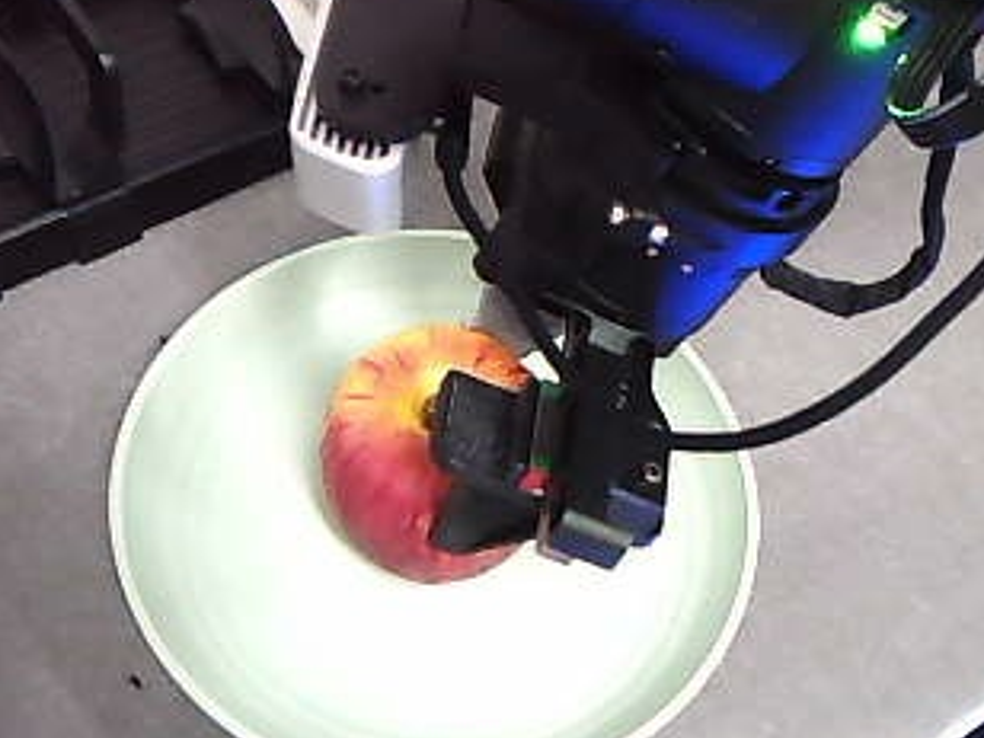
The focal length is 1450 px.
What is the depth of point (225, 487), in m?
0.459
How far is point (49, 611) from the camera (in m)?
0.438
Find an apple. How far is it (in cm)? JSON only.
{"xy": [384, 484], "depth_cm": 40.4}
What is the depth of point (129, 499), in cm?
43.3
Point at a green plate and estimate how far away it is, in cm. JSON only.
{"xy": [506, 682], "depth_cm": 44.1}
